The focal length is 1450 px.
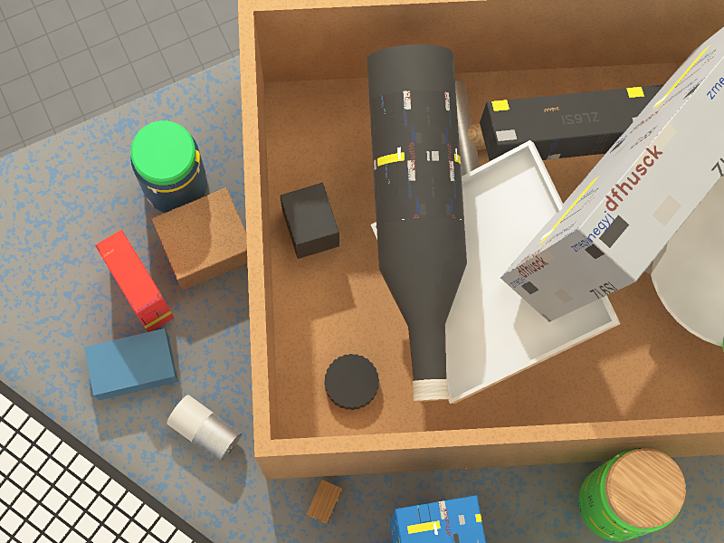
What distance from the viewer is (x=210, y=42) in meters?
2.43

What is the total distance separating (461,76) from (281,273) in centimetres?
26.5

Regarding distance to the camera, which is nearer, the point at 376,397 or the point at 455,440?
the point at 455,440

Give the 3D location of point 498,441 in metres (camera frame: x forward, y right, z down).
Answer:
(1.169, 0.110, 0.137)

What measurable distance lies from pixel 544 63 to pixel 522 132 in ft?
0.56

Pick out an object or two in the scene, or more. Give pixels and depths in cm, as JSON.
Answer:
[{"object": "jar", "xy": [632, 494], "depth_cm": 118.7}, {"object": "cap", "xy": [351, 381], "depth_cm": 133.5}]

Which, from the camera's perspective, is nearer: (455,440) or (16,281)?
(455,440)

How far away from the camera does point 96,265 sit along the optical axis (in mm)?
1376

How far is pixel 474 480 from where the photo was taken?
1.33 meters

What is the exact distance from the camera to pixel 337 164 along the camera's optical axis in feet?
4.59

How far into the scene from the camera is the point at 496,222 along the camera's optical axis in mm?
1269

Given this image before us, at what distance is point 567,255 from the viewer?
1096mm

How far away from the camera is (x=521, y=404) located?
1.34m

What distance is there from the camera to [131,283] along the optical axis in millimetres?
1286

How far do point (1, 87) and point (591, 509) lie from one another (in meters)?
1.49

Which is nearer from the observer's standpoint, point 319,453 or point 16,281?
point 319,453

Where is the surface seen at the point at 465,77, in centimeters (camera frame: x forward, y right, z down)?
(142.4, 10.2, -19.1)

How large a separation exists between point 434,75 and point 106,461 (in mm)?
458
